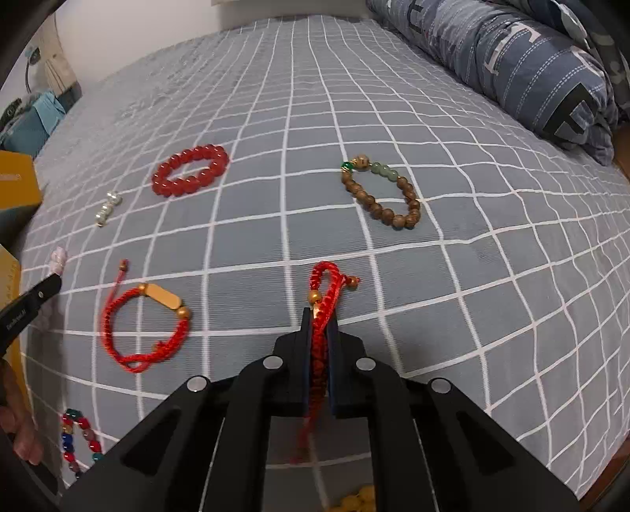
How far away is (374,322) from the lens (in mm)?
119

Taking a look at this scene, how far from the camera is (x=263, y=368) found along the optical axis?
0.238 ft

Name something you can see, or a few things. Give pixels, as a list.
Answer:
- multicoloured bracelet (78, 437)
- wooden bracelet (384, 192)
- rolled quilt (512, 59)
- red bead bracelet (190, 169)
- red cord bracelet (325, 291)

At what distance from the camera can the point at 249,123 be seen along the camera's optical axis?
9.09 inches

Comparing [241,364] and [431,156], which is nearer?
[241,364]

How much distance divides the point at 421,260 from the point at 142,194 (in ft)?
0.781

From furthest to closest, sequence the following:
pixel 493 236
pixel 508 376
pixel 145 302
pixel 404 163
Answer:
pixel 404 163 > pixel 493 236 > pixel 145 302 > pixel 508 376

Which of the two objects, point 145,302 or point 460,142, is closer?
point 145,302

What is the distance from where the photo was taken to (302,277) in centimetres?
13.1

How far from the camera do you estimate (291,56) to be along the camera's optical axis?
0.415 metres

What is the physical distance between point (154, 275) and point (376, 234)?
14.6 centimetres

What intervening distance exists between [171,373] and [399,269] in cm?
14.1

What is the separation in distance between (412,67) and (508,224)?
1.493ft

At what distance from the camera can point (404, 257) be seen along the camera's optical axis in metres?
0.137

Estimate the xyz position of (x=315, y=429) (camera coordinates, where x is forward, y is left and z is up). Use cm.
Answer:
(9.3, 0.3, -8.1)

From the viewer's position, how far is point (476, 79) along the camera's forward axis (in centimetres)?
32.4

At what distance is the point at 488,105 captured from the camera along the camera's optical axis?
300 millimetres

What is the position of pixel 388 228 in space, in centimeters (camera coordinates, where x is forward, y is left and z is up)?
(14.7, -4.2, 1.7)
